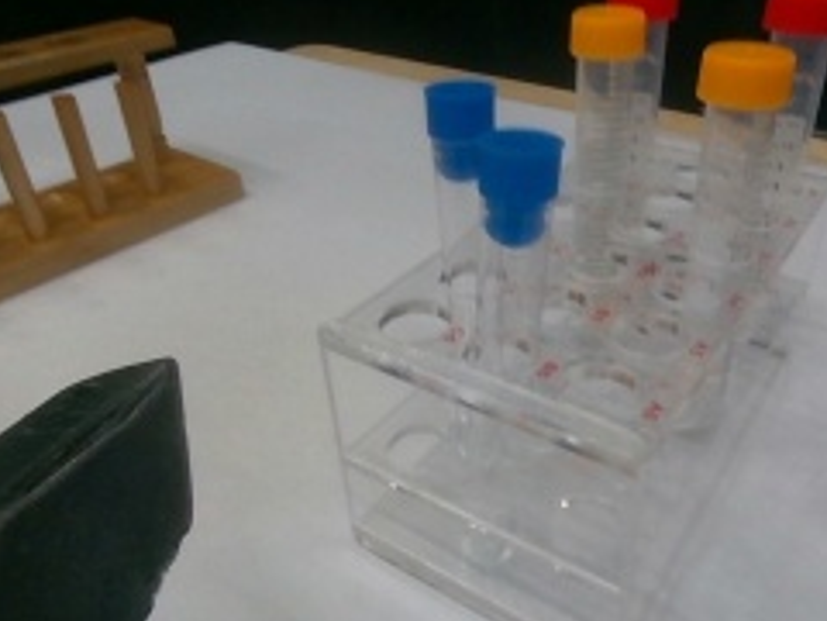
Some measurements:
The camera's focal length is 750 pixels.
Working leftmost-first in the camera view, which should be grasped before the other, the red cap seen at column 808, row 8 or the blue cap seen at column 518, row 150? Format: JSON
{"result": "the blue cap"}
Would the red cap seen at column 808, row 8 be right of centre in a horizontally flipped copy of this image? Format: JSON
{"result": "no"}
